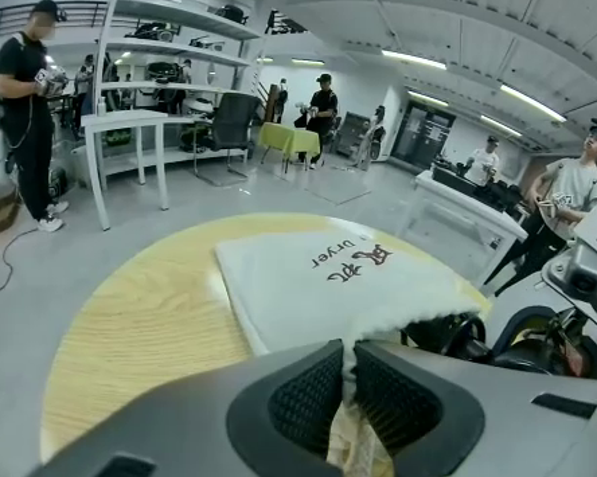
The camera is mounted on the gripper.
Taking pixel (x=174, y=195) as the reference, pixel (x=244, y=178) is farther away by 2.4ft.
The camera depth at pixel (x=409, y=89) is 15.6ft.
Comparing pixel (x=316, y=198) with pixel (x=484, y=273), the object at greater depth is pixel (x=316, y=198).
